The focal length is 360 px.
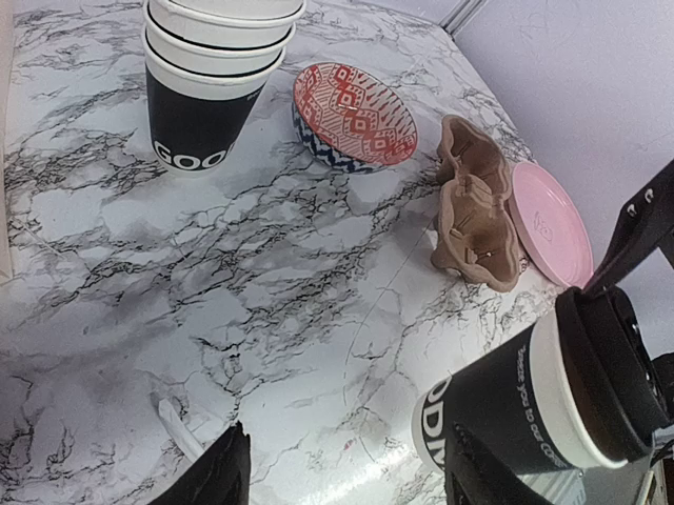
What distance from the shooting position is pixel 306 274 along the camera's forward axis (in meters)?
0.265

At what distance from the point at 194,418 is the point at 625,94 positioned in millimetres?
734

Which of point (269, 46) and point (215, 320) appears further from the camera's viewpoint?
point (215, 320)

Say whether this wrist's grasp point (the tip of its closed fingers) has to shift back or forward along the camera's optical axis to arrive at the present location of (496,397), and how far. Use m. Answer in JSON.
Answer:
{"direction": "forward", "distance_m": 0.044}

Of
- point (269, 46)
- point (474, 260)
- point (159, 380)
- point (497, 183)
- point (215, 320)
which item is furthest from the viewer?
point (497, 183)

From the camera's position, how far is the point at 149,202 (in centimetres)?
22.7

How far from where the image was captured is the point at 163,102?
17.5 centimetres

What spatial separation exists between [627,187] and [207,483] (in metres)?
0.690

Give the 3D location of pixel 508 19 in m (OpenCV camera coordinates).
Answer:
(0.338, -0.495, 0.563)

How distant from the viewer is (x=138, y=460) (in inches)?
6.48

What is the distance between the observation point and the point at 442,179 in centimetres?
37.1

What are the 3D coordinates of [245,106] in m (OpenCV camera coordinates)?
(-0.060, -0.094, 0.200)

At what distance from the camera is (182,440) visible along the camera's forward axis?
0.589 ft

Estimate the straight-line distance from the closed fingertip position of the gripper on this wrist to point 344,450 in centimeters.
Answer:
15.4

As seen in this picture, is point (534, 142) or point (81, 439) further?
point (534, 142)

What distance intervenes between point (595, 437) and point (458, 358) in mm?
203

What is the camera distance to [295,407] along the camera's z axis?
0.222m

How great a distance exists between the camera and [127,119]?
0.240 metres

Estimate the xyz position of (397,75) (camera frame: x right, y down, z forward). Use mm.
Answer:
(73, -253, 439)

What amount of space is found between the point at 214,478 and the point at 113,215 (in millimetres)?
212

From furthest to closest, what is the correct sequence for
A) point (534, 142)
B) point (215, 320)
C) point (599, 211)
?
point (534, 142), point (599, 211), point (215, 320)

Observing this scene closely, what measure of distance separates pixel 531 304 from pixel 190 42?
41.4cm

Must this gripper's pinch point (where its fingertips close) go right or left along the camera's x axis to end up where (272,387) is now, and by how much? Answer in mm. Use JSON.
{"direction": "left", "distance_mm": 48}

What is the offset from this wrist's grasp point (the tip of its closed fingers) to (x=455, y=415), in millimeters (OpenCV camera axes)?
(53, 22, 63)

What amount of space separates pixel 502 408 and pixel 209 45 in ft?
0.695

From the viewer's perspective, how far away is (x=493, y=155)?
39.6 centimetres

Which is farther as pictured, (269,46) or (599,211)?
(599,211)
